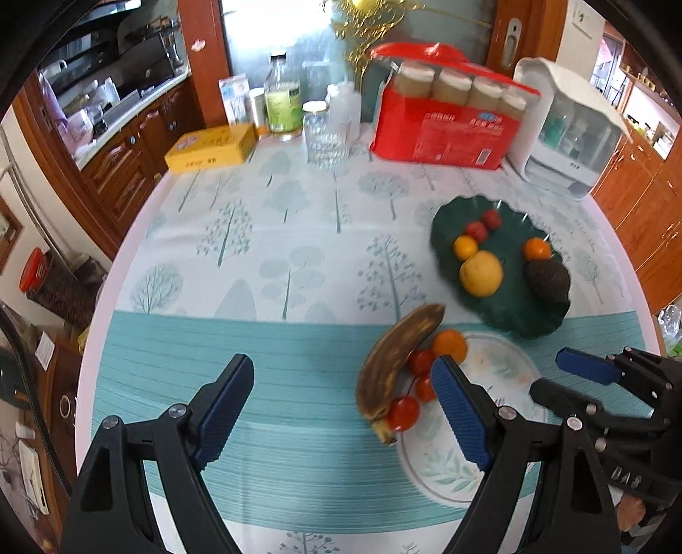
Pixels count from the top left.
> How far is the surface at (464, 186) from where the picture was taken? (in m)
The camera is 0.417 m from the surface at (464, 186).
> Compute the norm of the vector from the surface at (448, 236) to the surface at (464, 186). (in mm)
Looks like 163 mm.
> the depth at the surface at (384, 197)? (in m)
About 0.389 m.
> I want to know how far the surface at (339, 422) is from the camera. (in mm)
Roughly 233 mm from the viewpoint.
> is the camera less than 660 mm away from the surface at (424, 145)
Yes
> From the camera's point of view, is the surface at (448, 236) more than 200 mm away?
Yes
